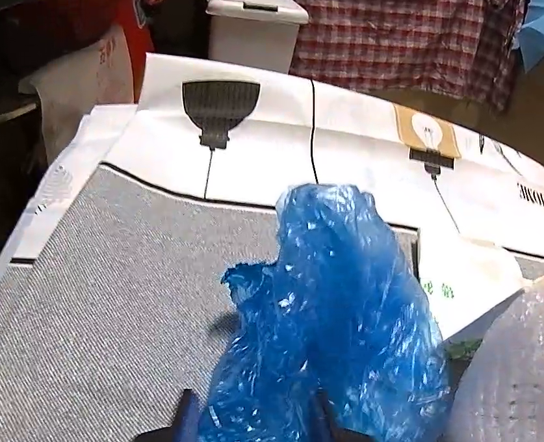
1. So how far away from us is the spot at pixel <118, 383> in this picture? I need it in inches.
4.8 inches
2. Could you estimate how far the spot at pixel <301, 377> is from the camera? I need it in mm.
105 millimetres
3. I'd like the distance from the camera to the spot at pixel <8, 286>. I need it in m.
0.154 metres
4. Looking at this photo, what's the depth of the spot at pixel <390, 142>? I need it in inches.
11.5 inches
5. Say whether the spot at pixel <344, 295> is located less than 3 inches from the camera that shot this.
no
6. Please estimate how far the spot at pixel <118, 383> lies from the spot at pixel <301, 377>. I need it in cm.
6.5 centimetres
